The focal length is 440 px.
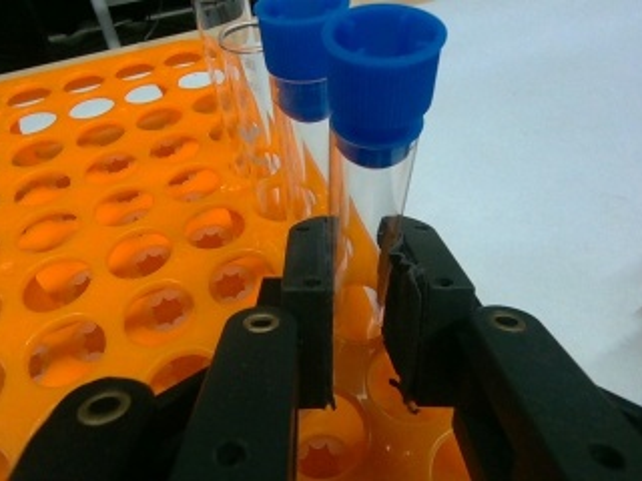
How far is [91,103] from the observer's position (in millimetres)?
183

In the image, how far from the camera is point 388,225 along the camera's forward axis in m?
0.071

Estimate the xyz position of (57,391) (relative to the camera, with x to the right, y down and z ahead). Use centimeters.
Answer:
(-6.0, 3.4, 9.7)

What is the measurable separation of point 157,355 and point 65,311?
3.0 centimetres

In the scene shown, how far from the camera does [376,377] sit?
87 mm

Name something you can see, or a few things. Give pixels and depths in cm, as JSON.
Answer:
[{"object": "blue tube", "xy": [376, 151], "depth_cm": 5.7}]

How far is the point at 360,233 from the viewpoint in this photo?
0.071m

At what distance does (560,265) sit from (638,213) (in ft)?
0.186

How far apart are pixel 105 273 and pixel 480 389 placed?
10.0 centimetres

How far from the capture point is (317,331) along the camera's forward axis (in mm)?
75

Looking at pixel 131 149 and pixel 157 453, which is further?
pixel 131 149

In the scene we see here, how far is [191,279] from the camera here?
11.8 cm

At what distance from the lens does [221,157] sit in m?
0.154

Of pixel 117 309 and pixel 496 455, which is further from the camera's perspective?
pixel 117 309

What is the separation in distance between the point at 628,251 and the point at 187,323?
183 mm

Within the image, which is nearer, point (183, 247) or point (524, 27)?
point (183, 247)

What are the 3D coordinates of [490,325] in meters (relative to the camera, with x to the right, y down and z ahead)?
(0.027, 0.014, 0.070)

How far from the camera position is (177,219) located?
0.433 feet
